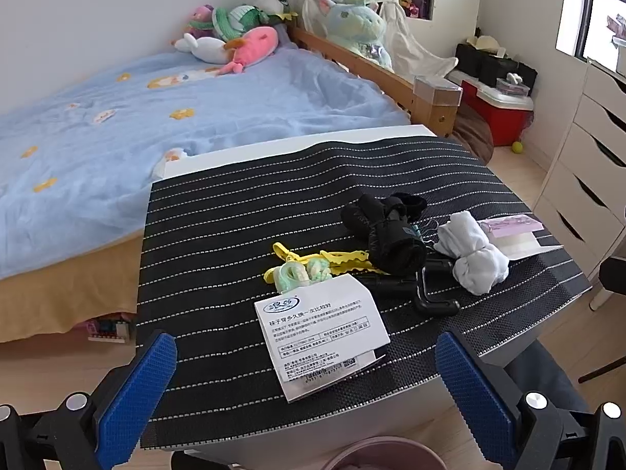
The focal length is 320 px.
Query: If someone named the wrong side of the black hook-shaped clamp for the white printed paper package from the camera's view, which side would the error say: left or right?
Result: Right
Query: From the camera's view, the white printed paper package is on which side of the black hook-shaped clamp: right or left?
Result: Left
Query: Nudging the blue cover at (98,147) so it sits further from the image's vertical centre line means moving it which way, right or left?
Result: Left
